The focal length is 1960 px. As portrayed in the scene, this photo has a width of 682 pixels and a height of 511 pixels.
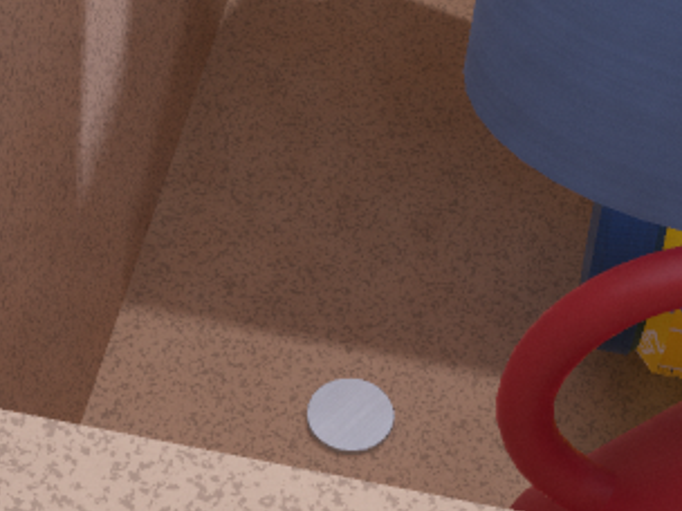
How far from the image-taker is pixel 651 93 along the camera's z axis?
299 mm

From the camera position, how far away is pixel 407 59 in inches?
21.66

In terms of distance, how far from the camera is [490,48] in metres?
0.325

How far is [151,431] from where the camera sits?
0.469 m

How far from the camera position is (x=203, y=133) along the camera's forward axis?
529 millimetres

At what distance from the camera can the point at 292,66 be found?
0.547 metres

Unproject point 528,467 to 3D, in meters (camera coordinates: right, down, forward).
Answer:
(0.032, 0.037, 0.341)

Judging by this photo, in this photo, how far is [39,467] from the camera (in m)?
0.208

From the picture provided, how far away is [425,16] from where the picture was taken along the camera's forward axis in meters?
0.561

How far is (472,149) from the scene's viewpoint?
1.740 feet
